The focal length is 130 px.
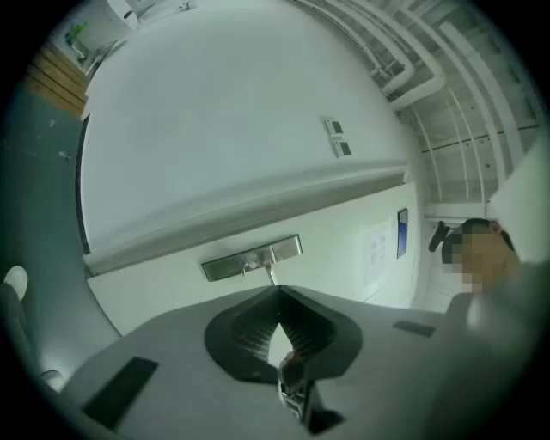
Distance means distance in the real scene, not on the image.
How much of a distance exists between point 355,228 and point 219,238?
583 mm

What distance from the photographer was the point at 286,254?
0.489m

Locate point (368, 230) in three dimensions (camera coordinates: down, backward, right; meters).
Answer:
(0.043, -0.573, 0.462)

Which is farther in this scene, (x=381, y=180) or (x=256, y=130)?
(x=381, y=180)

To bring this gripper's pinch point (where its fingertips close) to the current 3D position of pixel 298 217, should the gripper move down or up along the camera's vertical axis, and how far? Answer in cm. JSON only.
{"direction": "up", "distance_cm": 7.0}

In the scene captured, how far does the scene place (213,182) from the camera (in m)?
0.486

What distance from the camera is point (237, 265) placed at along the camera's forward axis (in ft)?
1.489

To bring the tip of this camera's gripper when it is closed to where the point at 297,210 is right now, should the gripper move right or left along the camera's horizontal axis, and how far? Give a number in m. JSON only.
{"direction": "right", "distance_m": 0.077}

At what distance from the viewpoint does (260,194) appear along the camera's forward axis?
50.9 cm

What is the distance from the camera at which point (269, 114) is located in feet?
1.655

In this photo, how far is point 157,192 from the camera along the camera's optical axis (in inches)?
17.31

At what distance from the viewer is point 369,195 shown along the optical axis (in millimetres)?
552

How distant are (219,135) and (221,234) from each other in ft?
1.387

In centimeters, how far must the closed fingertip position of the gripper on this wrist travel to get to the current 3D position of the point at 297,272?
44.2

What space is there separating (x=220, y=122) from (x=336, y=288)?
3.125 ft

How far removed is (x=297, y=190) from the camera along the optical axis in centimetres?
53.2

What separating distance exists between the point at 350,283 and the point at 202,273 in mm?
693

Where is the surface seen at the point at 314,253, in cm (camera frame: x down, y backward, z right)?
(12.9, -51.9, 15.6)

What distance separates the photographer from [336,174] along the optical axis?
571 mm

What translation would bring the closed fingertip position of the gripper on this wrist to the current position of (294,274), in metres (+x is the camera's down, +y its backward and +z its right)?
(0.164, -0.402, 0.066)

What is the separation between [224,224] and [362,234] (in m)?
0.629

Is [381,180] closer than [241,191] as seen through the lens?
No

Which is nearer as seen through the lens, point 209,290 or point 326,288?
point 209,290

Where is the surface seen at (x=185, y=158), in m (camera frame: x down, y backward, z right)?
(-0.272, -0.453, -0.388)

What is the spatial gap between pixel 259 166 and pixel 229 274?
17.73 inches
